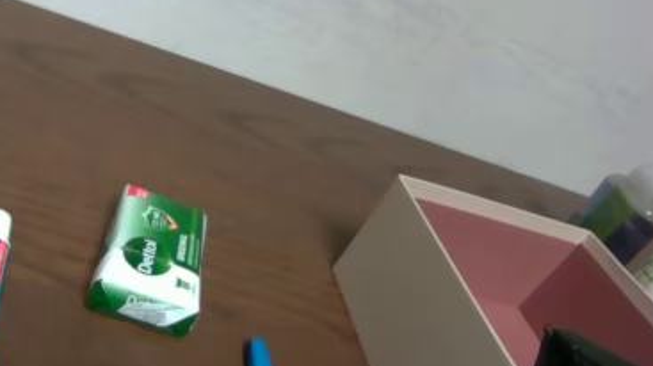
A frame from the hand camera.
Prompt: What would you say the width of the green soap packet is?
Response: 55 millimeters

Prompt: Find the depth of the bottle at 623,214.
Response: 570 millimeters

